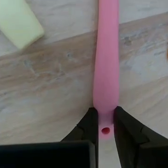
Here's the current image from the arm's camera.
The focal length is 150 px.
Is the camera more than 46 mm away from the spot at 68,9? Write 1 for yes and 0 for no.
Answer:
1
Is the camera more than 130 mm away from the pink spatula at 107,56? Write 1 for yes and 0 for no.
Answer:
0
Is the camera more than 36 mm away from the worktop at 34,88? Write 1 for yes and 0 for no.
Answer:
1
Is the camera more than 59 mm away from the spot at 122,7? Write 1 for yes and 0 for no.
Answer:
1
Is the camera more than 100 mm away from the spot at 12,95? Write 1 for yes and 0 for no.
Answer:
0
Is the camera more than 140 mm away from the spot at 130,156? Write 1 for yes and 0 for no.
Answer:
0
